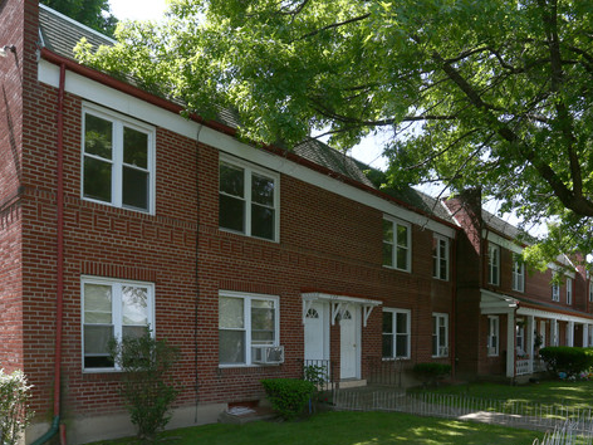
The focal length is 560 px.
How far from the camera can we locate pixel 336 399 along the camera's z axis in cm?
1324

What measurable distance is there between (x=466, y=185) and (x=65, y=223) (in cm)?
979

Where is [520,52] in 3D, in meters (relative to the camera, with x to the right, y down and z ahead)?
(4.41, -3.34, 10.94)

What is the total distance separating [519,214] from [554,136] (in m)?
7.11

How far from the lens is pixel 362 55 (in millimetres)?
10706

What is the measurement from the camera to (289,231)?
1406 centimetres

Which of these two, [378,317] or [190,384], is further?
[378,317]

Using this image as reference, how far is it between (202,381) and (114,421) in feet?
6.72

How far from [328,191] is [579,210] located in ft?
22.2

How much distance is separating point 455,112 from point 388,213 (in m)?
5.84

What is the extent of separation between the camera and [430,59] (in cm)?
1009

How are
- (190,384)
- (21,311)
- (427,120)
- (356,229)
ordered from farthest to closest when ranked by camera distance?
(356,229) → (427,120) → (190,384) → (21,311)

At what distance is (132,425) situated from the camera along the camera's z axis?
32.1ft

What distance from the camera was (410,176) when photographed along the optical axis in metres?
13.3

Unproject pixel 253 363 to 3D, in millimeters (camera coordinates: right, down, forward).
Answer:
(-968, 3168, 12444)

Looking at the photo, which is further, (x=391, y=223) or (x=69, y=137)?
(x=391, y=223)

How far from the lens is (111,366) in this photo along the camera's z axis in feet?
32.0

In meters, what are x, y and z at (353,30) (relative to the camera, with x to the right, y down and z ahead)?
(1.10, -3.66, 10.71)

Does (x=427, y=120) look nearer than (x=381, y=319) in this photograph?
Yes

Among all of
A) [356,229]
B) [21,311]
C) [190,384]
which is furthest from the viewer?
[356,229]

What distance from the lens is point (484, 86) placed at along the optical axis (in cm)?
1309

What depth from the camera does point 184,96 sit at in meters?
11.2

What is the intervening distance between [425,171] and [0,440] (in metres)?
10.6
